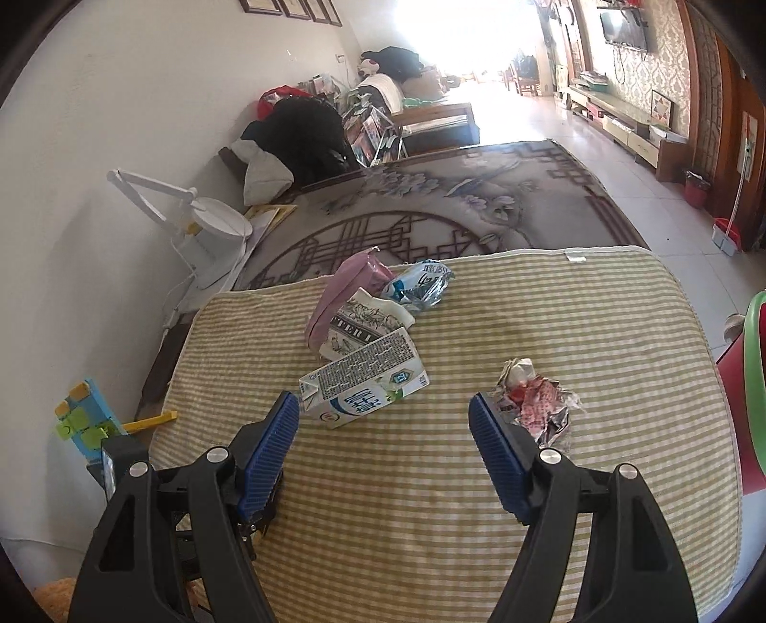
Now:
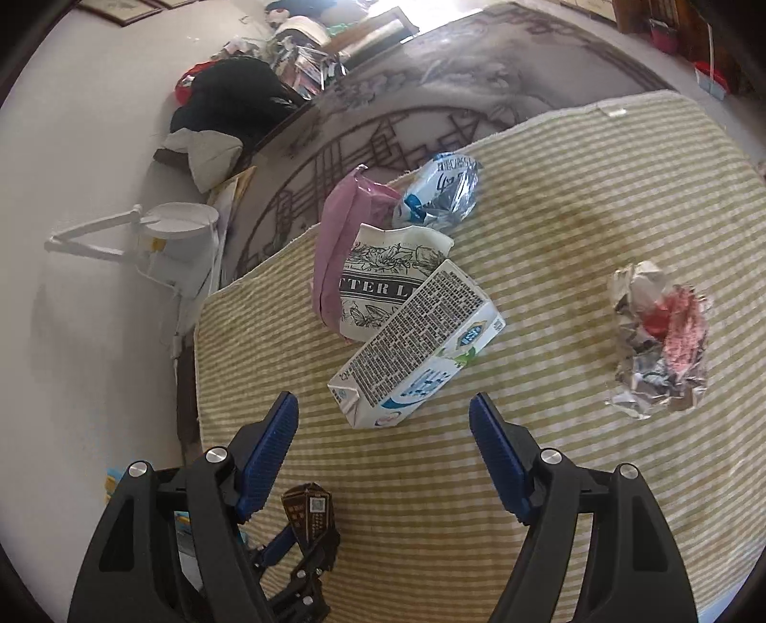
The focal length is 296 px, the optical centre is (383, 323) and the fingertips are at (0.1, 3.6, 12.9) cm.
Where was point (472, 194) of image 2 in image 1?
[440, 294]
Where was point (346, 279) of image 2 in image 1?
[337, 318]
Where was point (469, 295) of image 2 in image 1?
[407, 351]
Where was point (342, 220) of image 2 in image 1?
[348, 280]
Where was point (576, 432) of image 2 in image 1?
[456, 467]
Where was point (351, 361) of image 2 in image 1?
[320, 369]
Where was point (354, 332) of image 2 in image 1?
[329, 353]
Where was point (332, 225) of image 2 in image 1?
[340, 281]
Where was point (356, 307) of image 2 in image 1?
[336, 338]
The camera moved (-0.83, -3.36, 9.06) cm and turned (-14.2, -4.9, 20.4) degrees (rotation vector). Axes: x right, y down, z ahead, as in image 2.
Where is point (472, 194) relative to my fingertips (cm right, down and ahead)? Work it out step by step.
In image 1: (440, 294)
Lens distortion: too large to triangulate
Estimated depth: about 20.5 cm
Right of the camera: about 6.9 cm
Down from the camera: about -9.9 cm
From the fingertips = (right, down, depth) - fingertips = (6.9, -9.9, 20.5) - (0.1, 3.6, 12.9) = (6.8, -13.5, 7.6) cm
Between the fingers? no
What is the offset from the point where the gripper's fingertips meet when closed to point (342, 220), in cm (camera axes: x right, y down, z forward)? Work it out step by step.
In image 1: (348, 280)
Lens distortion: small
Without the rotation = (348, 280) rotated by (14.2, 4.9, -20.4) degrees = (345, 215)
Disparity in y = 215 - 220 = -5 px, too small to triangulate
Estimated depth: about 21.3 cm
Right of the camera: about -3.1 cm
Down from the camera: about -7.8 cm
From the fingertips = (right, down, depth) - fingertips = (-3.1, -7.8, 21.3) - (0.1, 3.6, 12.9) = (-3.2, -11.4, 8.4) cm
Between the fingers? no
